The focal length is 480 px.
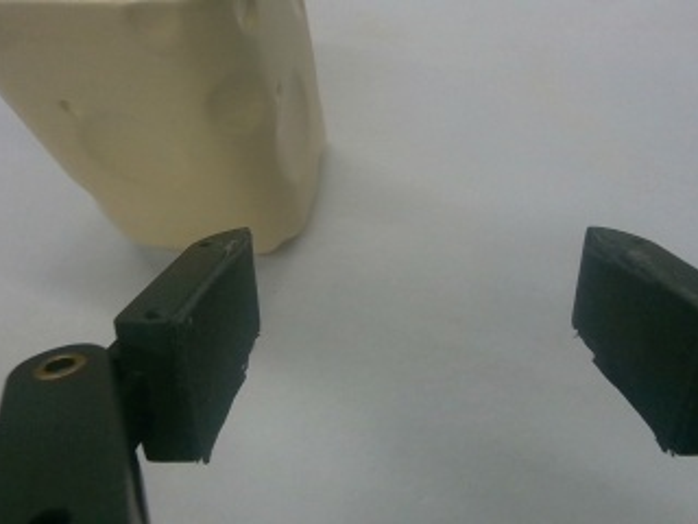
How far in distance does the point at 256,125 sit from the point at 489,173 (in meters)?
0.12

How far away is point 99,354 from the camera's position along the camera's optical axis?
74 mm

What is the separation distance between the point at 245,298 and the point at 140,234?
0.11 metres

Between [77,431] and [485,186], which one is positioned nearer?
[77,431]

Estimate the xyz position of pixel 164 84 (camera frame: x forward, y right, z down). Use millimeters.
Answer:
(125, -47, -46)

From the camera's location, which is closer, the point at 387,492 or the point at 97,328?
the point at 387,492

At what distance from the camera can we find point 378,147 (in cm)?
23.0

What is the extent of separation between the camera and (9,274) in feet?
0.68

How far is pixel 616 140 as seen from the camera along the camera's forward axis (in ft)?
0.72

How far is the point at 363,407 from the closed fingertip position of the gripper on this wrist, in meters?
0.07

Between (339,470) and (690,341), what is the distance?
114mm

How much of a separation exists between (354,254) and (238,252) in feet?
0.34

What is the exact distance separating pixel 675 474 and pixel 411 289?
10.5 cm

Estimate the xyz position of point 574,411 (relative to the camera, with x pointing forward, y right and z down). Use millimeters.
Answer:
(154, 76, 50)

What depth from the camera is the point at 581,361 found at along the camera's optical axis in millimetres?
163

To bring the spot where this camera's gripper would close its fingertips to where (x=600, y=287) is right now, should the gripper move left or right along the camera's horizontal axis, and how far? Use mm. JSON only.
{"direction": "right", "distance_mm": 32}

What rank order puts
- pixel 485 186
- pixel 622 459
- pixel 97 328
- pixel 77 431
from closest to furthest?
pixel 77 431 < pixel 622 459 < pixel 97 328 < pixel 485 186

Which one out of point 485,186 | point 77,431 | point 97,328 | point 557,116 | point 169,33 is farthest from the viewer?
point 557,116

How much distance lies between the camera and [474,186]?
21.1cm

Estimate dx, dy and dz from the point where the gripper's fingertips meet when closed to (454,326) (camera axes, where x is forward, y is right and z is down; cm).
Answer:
(6.4, 2.3, 1.8)

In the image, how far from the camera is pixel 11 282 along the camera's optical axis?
0.20 metres

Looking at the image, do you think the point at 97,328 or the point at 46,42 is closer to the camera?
the point at 46,42

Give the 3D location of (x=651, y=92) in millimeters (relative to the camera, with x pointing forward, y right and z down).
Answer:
(235, 158, -88)

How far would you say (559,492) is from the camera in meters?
0.14

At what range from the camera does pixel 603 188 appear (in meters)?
0.20

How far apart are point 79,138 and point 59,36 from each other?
35mm

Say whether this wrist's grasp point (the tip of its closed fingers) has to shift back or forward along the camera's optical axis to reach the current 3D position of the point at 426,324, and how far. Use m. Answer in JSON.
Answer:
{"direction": "forward", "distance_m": 0.065}
